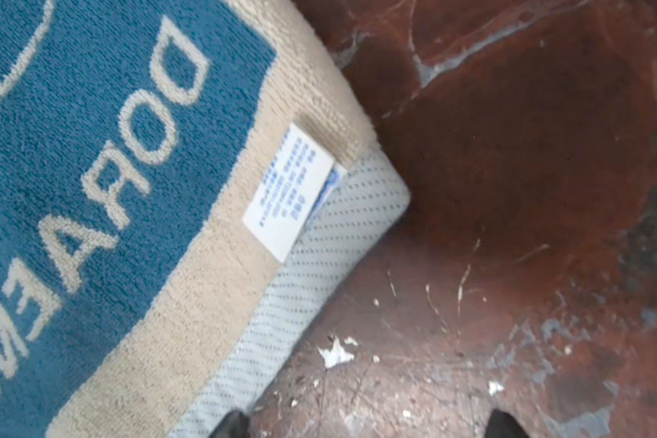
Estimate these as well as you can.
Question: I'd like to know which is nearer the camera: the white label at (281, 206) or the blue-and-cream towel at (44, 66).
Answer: The white label.

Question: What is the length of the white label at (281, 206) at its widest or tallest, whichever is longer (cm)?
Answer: About 3.3 cm.

